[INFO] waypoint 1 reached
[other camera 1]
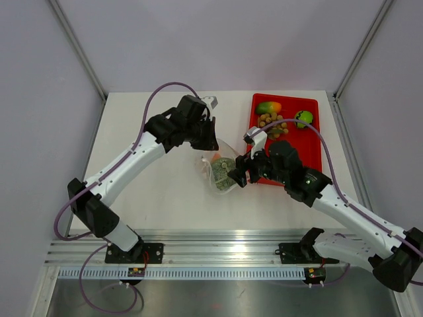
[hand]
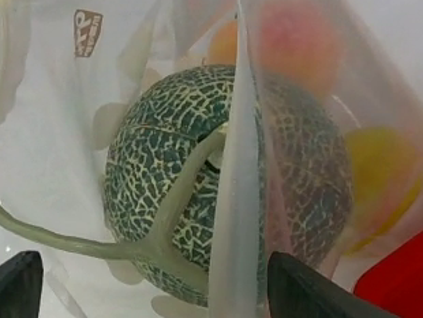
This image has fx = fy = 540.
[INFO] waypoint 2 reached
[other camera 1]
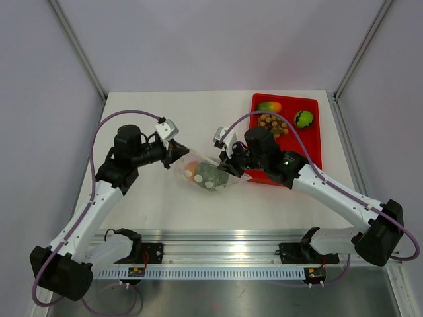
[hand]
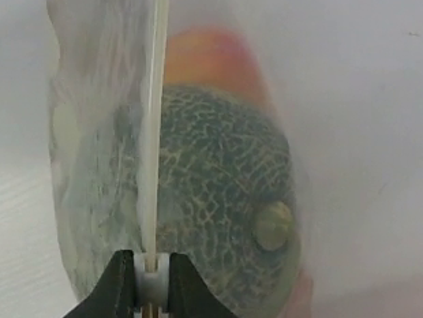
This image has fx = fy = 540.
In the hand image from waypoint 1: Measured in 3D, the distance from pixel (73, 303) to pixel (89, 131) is 127 millimeters.
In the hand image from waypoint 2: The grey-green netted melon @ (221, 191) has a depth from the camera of 234 millimeters.
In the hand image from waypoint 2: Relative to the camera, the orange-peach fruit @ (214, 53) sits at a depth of 397 millimeters.
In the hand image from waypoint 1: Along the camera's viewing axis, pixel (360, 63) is 396 millimeters out.
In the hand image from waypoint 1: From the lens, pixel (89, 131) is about 396 millimeters away.
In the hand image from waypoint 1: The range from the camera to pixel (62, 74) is 420 millimeters.
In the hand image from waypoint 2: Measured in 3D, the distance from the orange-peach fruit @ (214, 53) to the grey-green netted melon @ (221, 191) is 186 millimeters.
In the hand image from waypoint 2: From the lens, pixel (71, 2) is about 382 millimeters away.
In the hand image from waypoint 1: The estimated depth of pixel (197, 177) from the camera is 226 millimeters.
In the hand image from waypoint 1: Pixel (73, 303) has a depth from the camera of 362 millimeters.
